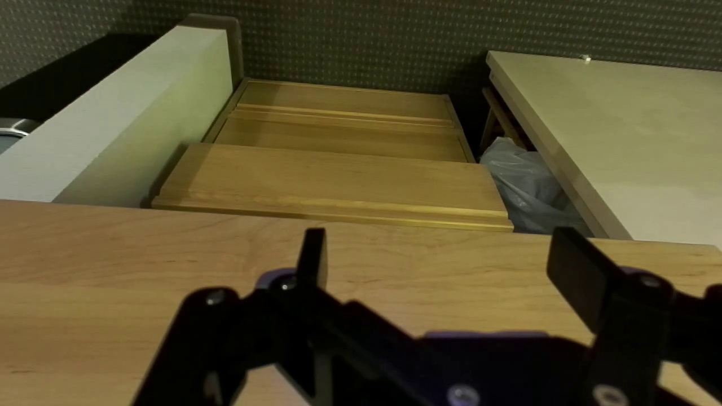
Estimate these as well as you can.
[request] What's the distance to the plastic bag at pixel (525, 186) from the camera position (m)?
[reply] 0.884 meters.
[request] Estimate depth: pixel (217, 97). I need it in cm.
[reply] 109.3 centimeters.
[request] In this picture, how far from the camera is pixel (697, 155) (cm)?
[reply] 80.3 centimeters.
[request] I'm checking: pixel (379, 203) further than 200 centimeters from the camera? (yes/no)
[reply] No.
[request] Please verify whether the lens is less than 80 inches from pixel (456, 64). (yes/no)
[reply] Yes.
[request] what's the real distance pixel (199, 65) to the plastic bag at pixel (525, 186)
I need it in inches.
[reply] 30.8 inches.
